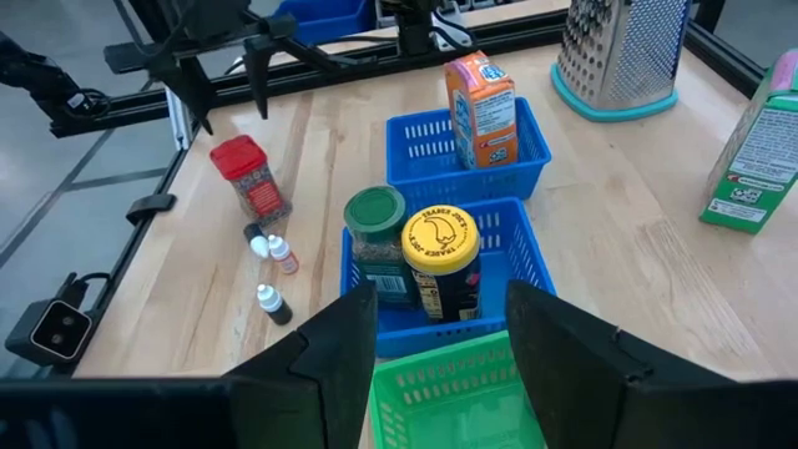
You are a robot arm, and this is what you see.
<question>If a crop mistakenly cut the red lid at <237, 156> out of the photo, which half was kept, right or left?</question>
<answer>right</answer>
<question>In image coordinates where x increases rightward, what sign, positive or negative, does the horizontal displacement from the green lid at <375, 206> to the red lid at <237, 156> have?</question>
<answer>negative</answer>
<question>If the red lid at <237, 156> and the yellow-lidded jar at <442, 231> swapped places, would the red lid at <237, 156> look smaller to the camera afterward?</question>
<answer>no</answer>
